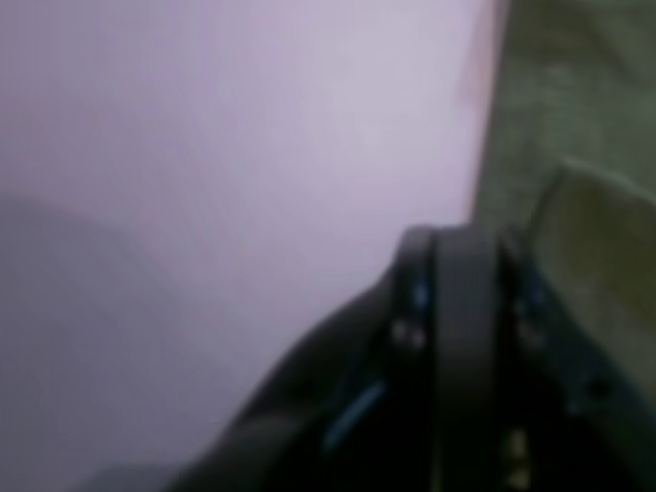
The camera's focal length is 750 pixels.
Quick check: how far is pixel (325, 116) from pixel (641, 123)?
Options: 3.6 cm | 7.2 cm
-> 7.2 cm
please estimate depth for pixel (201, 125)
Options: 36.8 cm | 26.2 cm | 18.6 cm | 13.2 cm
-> 18.6 cm
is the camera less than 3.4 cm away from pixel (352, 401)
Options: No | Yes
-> No
